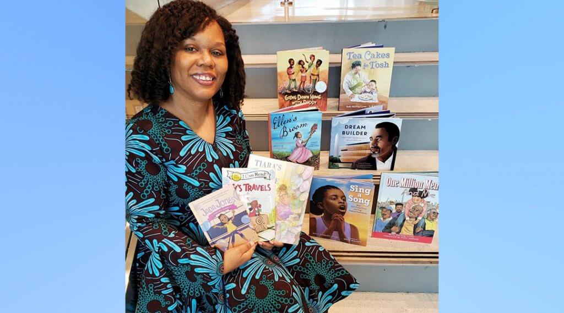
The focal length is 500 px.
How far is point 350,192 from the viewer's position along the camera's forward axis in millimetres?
1950

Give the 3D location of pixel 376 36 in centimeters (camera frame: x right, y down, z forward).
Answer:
(49, -62, 262)

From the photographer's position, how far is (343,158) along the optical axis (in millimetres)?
2162

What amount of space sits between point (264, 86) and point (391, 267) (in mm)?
1110

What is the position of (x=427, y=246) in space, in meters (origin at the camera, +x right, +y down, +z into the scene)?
(0.58, 0.36, 2.00)

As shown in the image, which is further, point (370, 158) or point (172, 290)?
point (370, 158)

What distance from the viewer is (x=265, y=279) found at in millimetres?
1454

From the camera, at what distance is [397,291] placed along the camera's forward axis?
213 cm

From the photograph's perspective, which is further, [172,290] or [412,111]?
[412,111]

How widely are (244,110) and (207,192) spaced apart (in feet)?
3.12

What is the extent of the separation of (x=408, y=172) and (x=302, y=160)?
42 cm

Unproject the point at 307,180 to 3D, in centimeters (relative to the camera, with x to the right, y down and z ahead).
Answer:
(8, 8, 168)

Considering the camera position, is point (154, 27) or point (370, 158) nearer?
point (154, 27)

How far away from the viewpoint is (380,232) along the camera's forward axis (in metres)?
2.05

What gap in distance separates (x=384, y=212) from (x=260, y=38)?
1.20 m

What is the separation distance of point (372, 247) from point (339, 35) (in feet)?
3.84

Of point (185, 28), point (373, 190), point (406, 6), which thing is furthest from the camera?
point (406, 6)

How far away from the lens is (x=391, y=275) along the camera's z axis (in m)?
2.10

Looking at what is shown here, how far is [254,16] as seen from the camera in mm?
3637

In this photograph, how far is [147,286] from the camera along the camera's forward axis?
1.48 meters

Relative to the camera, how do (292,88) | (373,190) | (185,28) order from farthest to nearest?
(292,88)
(373,190)
(185,28)

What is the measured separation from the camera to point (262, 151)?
246 cm

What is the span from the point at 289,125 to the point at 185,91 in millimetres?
604
